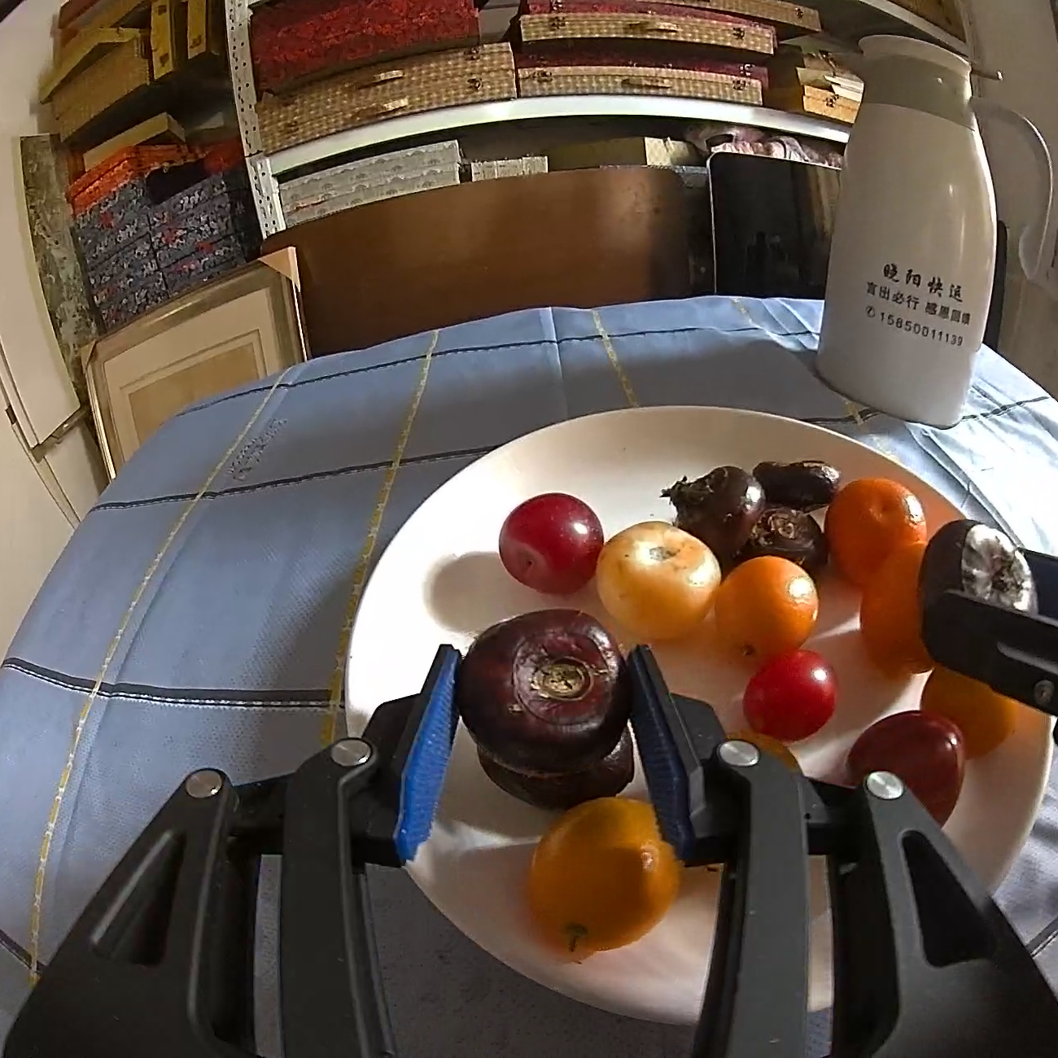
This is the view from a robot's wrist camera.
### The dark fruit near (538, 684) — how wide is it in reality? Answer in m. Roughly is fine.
Somewhere near 0.04 metres.

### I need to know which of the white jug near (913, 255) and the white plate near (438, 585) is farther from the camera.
Probably the white jug.

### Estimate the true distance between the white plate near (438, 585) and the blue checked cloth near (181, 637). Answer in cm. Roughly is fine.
Approximately 15 centimetres.

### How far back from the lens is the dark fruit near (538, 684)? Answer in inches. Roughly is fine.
Close to 4 inches.

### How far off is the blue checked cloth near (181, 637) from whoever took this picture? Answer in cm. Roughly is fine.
Estimated at 20 centimetres.

